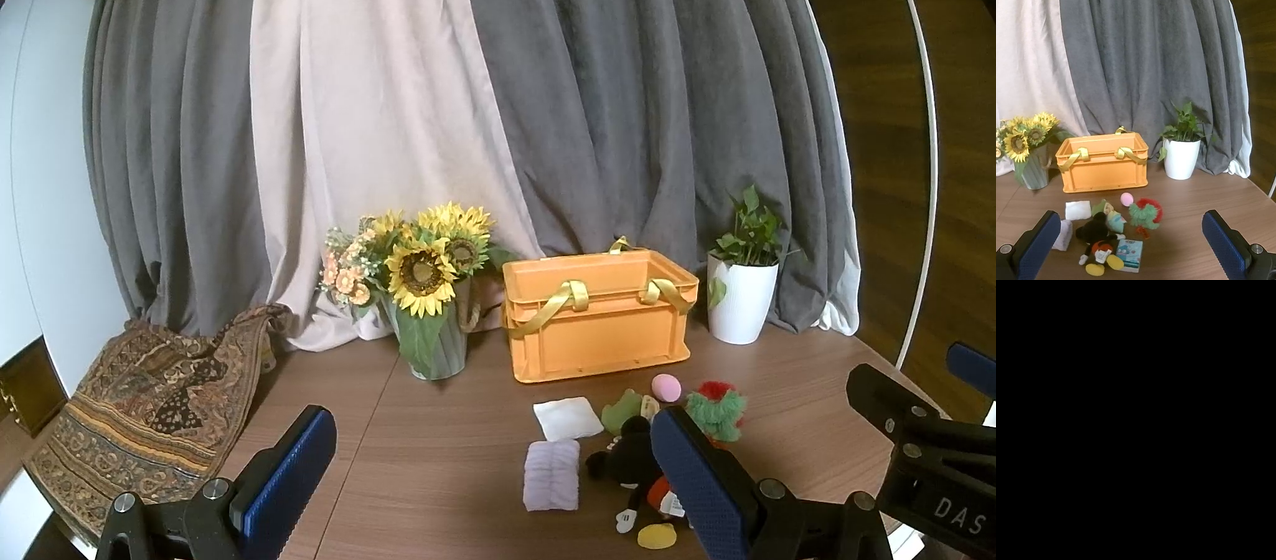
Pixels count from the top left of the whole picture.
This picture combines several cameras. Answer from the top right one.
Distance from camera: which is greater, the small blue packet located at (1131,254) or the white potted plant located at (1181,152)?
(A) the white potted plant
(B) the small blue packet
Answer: (A)
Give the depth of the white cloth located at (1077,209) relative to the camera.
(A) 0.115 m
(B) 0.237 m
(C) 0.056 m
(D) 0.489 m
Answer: (D)
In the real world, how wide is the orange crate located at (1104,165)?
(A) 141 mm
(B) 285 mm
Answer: (B)
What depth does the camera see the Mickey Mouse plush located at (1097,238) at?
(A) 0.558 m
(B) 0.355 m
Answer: (B)
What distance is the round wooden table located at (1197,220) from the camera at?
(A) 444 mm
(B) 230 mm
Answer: (A)
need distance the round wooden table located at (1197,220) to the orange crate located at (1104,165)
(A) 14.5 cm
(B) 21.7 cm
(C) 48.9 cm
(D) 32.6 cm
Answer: (D)
